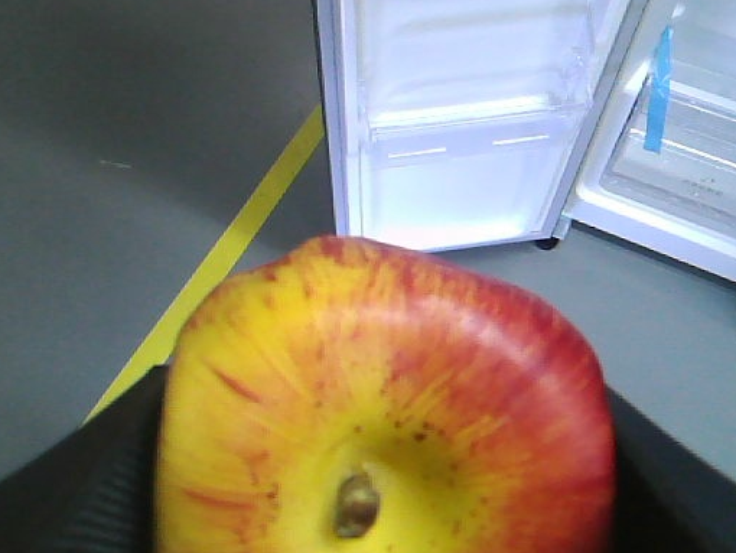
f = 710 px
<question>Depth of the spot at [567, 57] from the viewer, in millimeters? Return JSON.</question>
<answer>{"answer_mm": 880}</answer>
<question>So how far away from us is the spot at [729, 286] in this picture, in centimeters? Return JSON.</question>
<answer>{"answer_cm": 128.3}</answer>
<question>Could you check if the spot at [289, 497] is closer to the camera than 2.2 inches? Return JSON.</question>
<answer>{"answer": false}</answer>
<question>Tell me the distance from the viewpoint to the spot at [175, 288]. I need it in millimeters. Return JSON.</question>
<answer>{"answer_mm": 1299}</answer>
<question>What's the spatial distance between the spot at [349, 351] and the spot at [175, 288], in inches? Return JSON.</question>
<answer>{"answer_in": 49.2}</answer>
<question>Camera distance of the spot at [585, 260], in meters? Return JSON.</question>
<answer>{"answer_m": 1.315}</answer>
